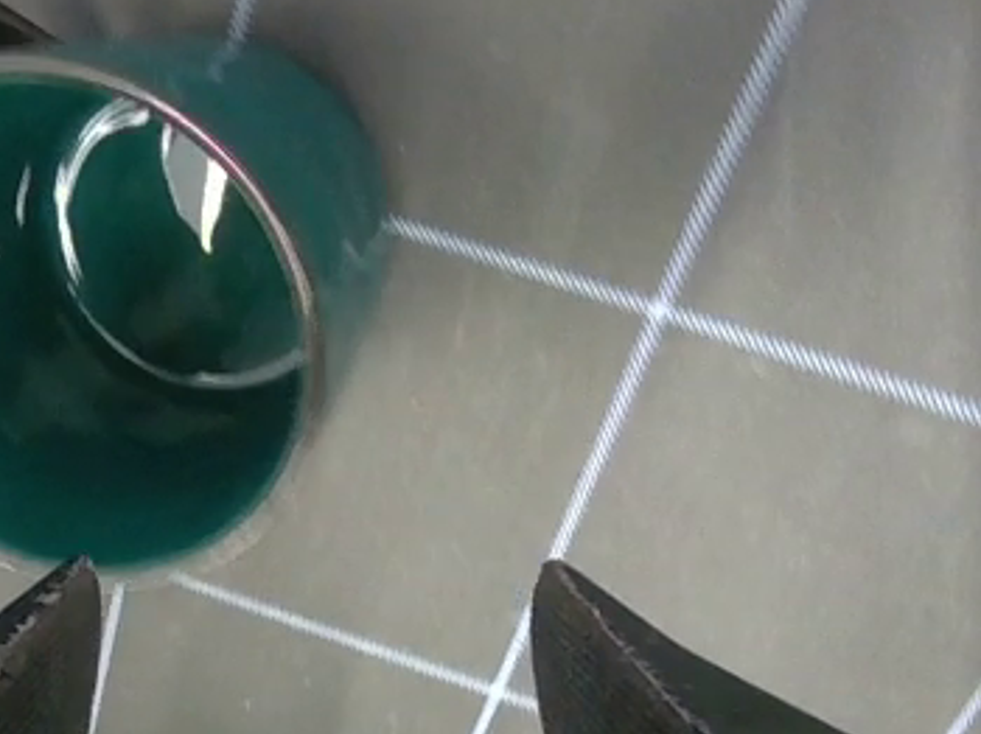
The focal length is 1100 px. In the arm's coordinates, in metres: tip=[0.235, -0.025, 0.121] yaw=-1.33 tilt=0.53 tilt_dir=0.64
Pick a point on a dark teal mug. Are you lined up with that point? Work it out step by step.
Dark teal mug: pixel (96, 259)
Where the gripper would land: (424, 348)
Offset right in the picture ≈ -0.075 m
Offset up in the picture ≈ 0.018 m
Picture right, in the arm's axes = (cos(yaw), sin(yaw)) = (cos(-1.33), sin(-1.33)) = (0.238, -0.971)
Picture up, in the arm's axes = (-sin(yaw), cos(yaw)) = (0.971, 0.238)
Move = offset right × picture right + offset up × picture up = -0.075 × (0.238, -0.971) + 0.018 × (0.971, 0.238) = (0.000, 0.077) m
New position = tip + move = (0.235, -0.025) + (0.000, 0.077) = (0.235, 0.052) m
Distance to move = √(0.000² + 0.077²) = 0.077 m
Lined up (within 0.02 m)? 0.077 ≥ 0.02, so no
